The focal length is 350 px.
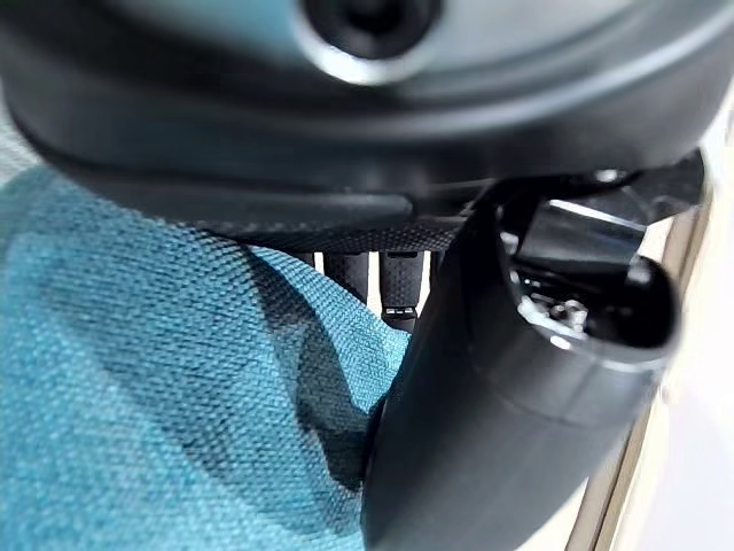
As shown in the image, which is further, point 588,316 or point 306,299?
point 306,299

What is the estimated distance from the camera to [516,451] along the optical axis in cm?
6.2

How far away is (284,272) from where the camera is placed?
7.7 cm

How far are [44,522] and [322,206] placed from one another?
0.206ft

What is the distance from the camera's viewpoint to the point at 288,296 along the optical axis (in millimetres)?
76

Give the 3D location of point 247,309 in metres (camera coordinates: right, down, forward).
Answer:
(-0.028, 0.004, 0.071)

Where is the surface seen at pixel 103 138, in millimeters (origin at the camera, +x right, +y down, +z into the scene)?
(-40, -22, 50)

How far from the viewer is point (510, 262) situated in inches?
2.37

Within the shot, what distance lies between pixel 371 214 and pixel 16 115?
0.182 feet

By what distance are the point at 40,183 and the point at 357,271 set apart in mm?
86

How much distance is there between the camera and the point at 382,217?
0.06 m

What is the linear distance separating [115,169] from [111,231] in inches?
0.86

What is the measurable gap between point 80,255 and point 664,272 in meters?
0.11

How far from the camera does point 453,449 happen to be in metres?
0.07

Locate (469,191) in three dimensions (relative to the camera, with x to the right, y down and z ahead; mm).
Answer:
(15, -16, 59)

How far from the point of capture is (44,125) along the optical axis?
5.0 centimetres

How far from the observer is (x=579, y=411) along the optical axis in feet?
0.18

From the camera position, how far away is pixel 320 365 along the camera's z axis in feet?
0.26

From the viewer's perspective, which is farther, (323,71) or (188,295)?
(188,295)

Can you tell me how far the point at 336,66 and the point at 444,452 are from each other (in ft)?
0.22
